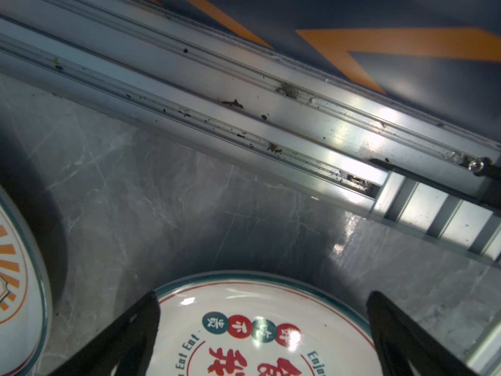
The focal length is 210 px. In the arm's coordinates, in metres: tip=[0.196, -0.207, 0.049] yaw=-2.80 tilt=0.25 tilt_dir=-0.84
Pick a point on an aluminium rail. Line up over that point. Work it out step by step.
Aluminium rail: pixel (262, 107)
Where the gripper would land: (271, 250)
Gap right in the picture: about -0.006 m
Gap up in the picture: about 0.084 m
Picture right, in the arm's axes = (cos(yaw), sin(yaw)) = (cos(-2.80), sin(-2.80)) = (-0.942, -0.335)
Picture up, in the arm's axes = (-sin(yaw), cos(yaw)) = (0.335, -0.942)
Move = gap right * picture right + gap up * picture up = -0.006 * (-0.942, -0.335) + 0.084 * (0.335, -0.942) = (0.034, -0.077) m
New position = tip + move = (0.196, -0.207) + (0.034, -0.077) = (0.230, -0.284) m
Distance to move = sqrt(0.034^2 + (-0.077)^2) = 0.084 m
Lined up to begin with (within 0.02 m)? 0.084 >= 0.02, so no
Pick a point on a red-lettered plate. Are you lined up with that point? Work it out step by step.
Red-lettered plate: pixel (262, 338)
Where the gripper would land: (271, 250)
Gap right in the picture: about -0.005 m
Gap up in the picture: about -0.057 m
Picture right, in the arm's axes = (cos(yaw), sin(yaw)) = (cos(-2.80), sin(-2.80)) = (-0.942, -0.335)
Picture up, in the arm's axes = (-sin(yaw), cos(yaw)) = (0.335, -0.942)
Move = gap right * picture right + gap up * picture up = -0.005 * (-0.942, -0.335) + (-0.057) * (0.335, -0.942) = (-0.014, 0.055) m
New position = tip + move = (0.196, -0.207) + (-0.014, 0.055) = (0.182, -0.152) m
Distance to move = sqrt((-0.014)^2 + 0.055^2) = 0.057 m
Lined up (within 0.02 m)? 0.057 >= 0.02, so no
